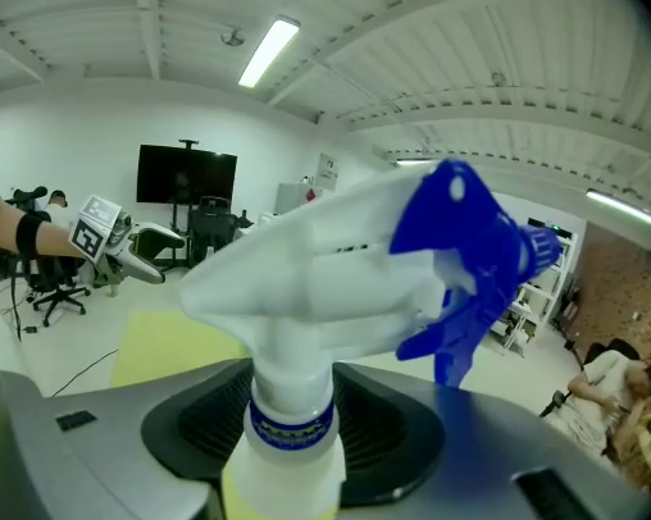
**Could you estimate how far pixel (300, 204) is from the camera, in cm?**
Measured from the camera, pixel (300, 204) is 272 centimetres away.

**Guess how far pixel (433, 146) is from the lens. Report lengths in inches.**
The distance from the camera to pixel (433, 146) is 124 inches.

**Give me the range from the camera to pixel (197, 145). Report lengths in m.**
The z-distance from the camera to pixel (197, 145) is 2.06 metres.

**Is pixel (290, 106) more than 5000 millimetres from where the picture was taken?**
no

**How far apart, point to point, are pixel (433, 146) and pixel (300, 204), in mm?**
The segment joining pixel (433, 146) and pixel (300, 204) has a length of 2715 millimetres.

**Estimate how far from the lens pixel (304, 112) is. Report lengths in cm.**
The estimated depth of pixel (304, 112) from the camera is 278 centimetres.

